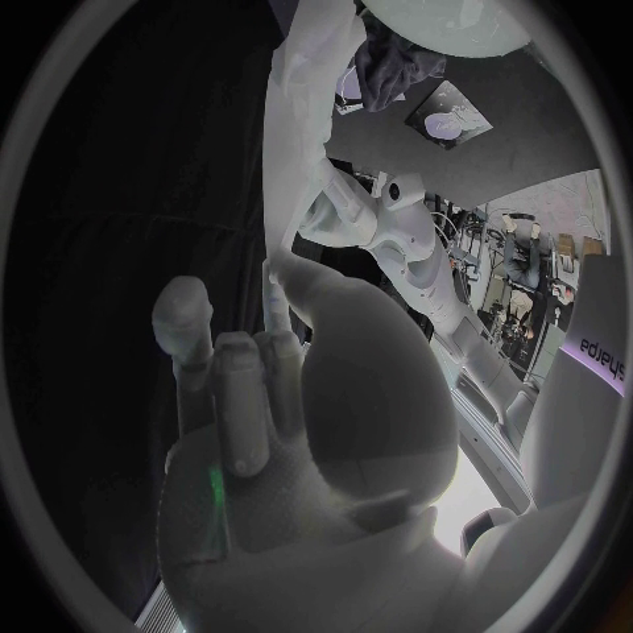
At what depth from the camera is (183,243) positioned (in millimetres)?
411

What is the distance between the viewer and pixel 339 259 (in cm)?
262.2

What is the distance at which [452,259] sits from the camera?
1153mm

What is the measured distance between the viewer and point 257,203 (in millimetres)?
745

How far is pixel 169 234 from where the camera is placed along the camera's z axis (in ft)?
1.158

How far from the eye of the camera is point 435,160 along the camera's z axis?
1.147 feet

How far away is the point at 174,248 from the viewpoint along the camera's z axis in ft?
1.260

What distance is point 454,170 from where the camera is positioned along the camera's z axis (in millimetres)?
340

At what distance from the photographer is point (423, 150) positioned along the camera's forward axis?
0.345 metres
